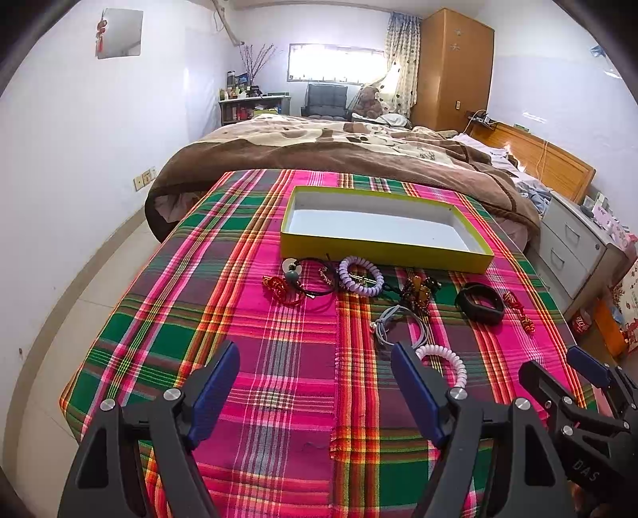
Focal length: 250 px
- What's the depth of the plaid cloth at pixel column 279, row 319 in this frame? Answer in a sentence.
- It's roughly 22.0cm from the lens.
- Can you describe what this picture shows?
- Two robot grippers face a table with a bright plaid cloth, an open shallow box and several hair ties and bands, with a bed and cabinets in the room behind.
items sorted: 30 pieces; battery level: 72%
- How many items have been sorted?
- 30 pieces have been sorted.
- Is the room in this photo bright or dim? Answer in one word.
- Bright
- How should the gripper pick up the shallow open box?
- Gently pinch one side wall.
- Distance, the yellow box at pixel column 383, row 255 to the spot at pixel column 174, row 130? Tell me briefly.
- Close to 208.7cm.
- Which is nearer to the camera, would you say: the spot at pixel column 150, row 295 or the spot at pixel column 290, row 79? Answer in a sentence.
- The spot at pixel column 150, row 295 is closer to the camera.
